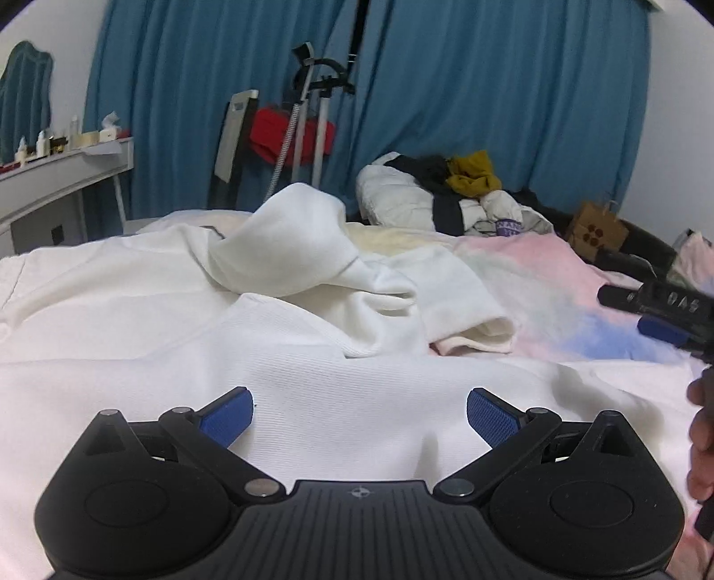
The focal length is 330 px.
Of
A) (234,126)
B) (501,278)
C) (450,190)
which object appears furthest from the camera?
(450,190)

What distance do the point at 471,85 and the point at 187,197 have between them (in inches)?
61.85

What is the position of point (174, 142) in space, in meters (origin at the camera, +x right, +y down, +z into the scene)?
(-0.977, -0.864, 1.336)

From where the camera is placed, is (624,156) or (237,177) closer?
(237,177)

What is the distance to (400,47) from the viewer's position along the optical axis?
47.59 inches

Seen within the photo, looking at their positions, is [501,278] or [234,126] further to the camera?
[234,126]

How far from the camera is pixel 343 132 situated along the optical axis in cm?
142.2

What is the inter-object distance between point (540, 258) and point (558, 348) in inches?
10.78

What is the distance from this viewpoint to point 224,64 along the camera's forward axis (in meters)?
1.17

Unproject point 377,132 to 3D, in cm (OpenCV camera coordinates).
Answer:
(5.4, -85.7, 143.2)

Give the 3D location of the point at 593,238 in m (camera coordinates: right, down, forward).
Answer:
(1.279, -0.414, 1.539)

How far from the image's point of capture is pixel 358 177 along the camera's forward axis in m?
1.33

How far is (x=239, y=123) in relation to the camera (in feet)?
3.27

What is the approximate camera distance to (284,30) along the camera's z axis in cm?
111.4

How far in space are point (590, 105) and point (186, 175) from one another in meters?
2.32

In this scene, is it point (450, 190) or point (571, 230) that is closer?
point (450, 190)

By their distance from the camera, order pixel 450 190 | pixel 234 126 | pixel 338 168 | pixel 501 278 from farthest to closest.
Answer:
pixel 338 168 → pixel 450 190 → pixel 234 126 → pixel 501 278

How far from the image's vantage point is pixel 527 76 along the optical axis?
1304 millimetres

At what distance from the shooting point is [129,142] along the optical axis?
1.18m

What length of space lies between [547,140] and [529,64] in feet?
1.48

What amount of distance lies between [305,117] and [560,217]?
147.6 cm

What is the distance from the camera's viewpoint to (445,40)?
47.07 inches

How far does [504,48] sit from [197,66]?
1.55m
